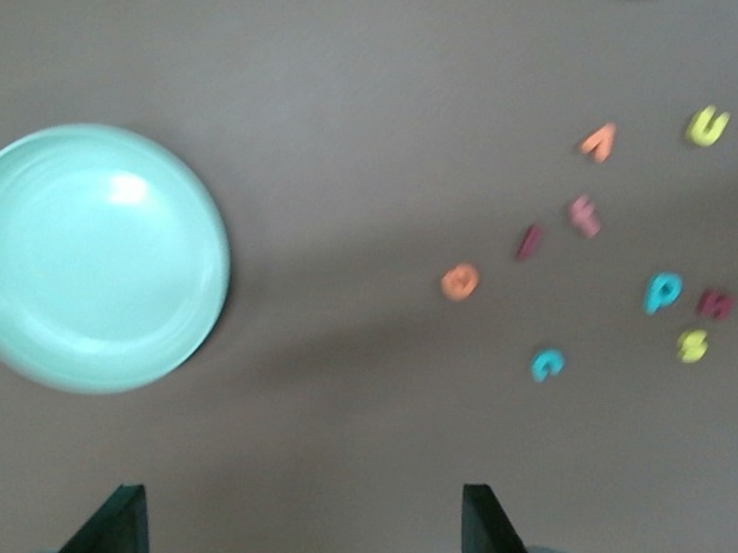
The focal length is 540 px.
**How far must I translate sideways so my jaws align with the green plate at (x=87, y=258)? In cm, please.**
Left 19 centimeters.

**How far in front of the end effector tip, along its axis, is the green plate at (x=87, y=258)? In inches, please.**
10 inches.

